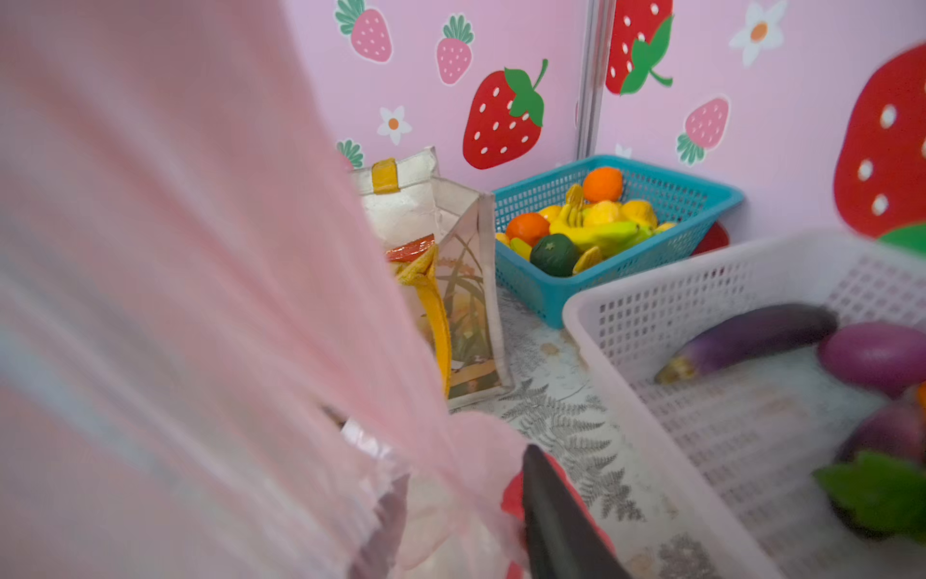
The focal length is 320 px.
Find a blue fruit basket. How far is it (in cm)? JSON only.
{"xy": [689, 199], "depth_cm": 50.5}
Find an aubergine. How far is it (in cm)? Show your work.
Location: (769, 330)
Edges: (670, 360), (833, 312)
Size in pixels = √((833 - 670)² + (360 - 312)²) = 170 px
Physical size ≈ 17.9 cm
Distance from the camera = focal length · physical size / size in pixels = 320 · 17.9 / 170 = 33.7 cm
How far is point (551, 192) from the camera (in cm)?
60.4
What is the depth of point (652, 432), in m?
0.218
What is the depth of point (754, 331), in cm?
34.5
